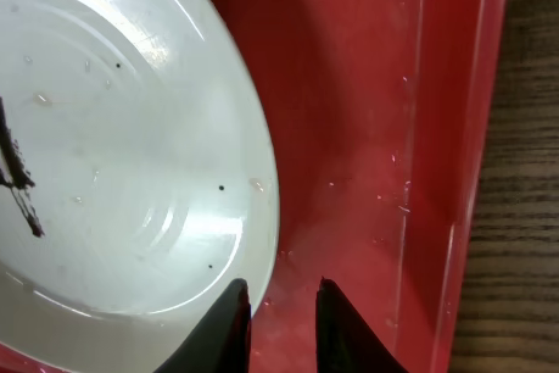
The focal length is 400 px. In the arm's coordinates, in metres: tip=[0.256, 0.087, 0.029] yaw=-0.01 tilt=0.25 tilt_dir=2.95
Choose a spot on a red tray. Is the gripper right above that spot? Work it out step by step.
Red tray: pixel (361, 12)
Spot straight below the gripper: (312, 213)
Error right in the picture ≈ 0.010 m
Error up in the picture ≈ 0.063 m
Picture right, in the arm's axes = (cos(yaw), sin(yaw)) = (cos(-0.01), sin(-0.01)) = (1.000, -0.010)
Picture up, in the arm's axes = (-sin(yaw), cos(yaw)) = (0.010, 1.000)
Move = error right × picture right + error up × picture up = 0.010 × (1.000, -0.010) + 0.063 × (0.010, 1.000) = (0.011, 0.063) m
Target = tip + move = (0.256, 0.087) + (0.011, 0.063) = (0.267, 0.150) m
Length of the move = √(0.011² + 0.063²) = 0.064 m
Lined up (within 0.02 m)? 0.064 ≥ 0.02, so no
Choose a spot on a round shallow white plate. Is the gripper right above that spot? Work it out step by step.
Round shallow white plate: pixel (122, 84)
Spot straight below the gripper: (312, 213)
Error right in the picture ≈ -0.059 m
Error up in the picture ≈ 0.041 m
Picture right, in the arm's axes = (cos(yaw), sin(yaw)) = (cos(-0.01), sin(-0.01)) = (1.000, -0.010)
Picture up, in the arm's axes = (-sin(yaw), cos(yaw)) = (0.010, 1.000)
Move = error right × picture right + error up × picture up = -0.059 × (1.000, -0.010) + 0.041 × (0.010, 1.000) = (-0.059, 0.042) m
Target = tip + move = (0.256, 0.087) + (-0.059, 0.042) = (0.197, 0.129) m
Length of the move = √((-0.059)² + 0.042²) = 0.072 m
Lined up (within 0.02 m)? 0.072 ≥ 0.02, so no
